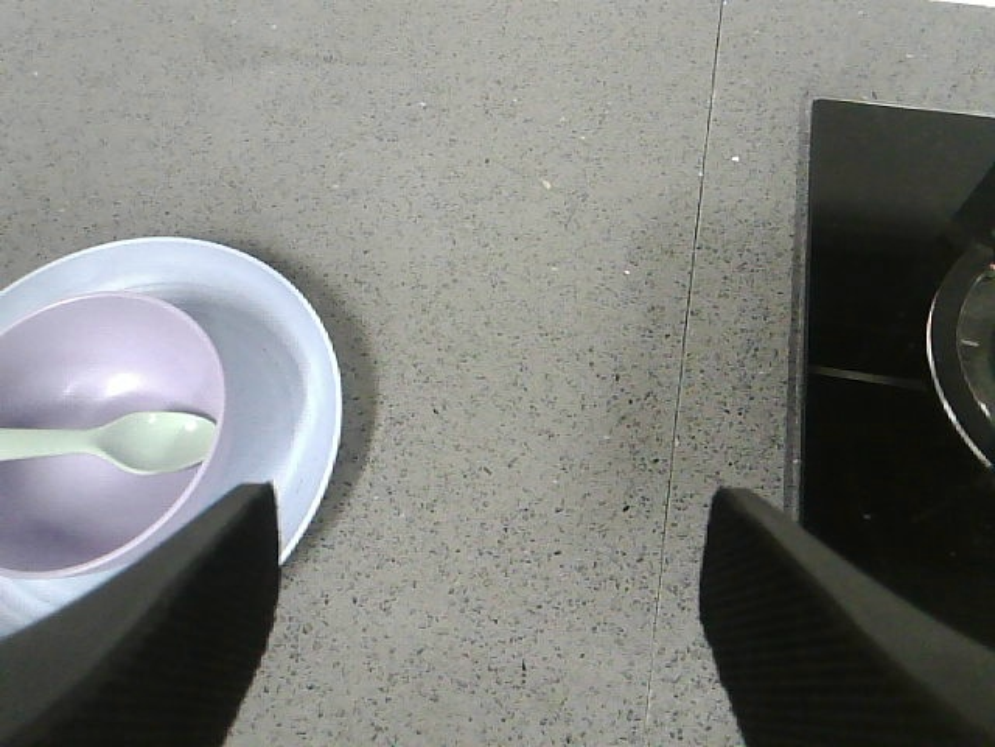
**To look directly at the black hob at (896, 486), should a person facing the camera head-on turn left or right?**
left

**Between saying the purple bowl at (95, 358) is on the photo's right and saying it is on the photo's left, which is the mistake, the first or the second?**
the first

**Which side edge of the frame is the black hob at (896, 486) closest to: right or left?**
right

